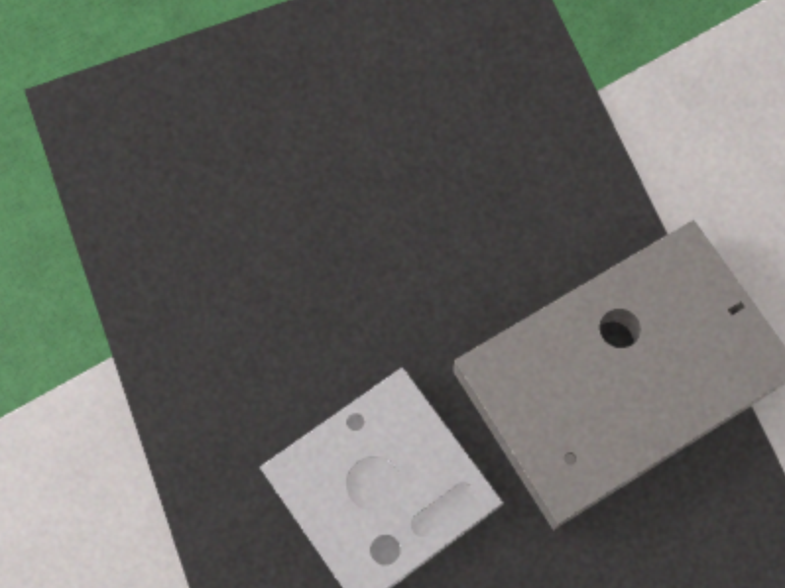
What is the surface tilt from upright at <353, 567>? 90°
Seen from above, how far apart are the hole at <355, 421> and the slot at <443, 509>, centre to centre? 78 mm
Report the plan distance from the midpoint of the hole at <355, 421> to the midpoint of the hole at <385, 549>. 82 mm
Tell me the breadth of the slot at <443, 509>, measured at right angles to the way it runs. 15 mm
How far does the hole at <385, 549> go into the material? 11 mm
